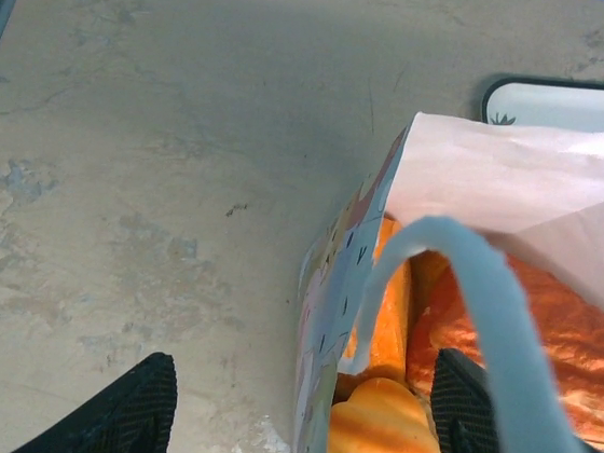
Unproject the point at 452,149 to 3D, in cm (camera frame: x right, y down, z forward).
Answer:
(5.4, -2.7, 15.0)

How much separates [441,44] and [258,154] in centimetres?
24.1

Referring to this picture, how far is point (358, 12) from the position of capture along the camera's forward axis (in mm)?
459

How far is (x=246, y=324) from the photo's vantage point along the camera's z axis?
361 mm

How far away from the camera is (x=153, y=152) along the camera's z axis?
1.290 ft

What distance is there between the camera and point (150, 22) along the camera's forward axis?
42.9cm

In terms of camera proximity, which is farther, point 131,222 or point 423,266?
point 131,222

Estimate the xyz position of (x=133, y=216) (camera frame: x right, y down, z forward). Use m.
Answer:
(-0.151, -0.009, 0.376)

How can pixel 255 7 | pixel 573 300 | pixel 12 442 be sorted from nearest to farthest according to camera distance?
pixel 573 300 < pixel 12 442 < pixel 255 7

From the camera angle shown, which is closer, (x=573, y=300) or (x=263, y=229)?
(x=573, y=300)

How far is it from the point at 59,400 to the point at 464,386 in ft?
1.16

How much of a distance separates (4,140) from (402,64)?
396 mm

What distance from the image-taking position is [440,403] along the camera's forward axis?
0.303ft

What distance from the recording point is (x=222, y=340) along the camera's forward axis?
0.36 m

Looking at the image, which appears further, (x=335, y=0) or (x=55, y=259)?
(x=335, y=0)

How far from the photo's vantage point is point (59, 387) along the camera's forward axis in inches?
13.15

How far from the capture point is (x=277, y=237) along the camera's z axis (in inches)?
15.11

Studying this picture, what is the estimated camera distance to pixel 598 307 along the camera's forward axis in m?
0.20

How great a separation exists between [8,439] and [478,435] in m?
0.38

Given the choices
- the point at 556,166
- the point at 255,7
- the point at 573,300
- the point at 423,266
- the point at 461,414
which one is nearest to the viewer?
the point at 461,414

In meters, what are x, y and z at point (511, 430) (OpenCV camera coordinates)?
(0.031, 0.031, 0.062)

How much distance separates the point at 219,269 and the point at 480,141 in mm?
272

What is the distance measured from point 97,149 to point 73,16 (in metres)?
0.15
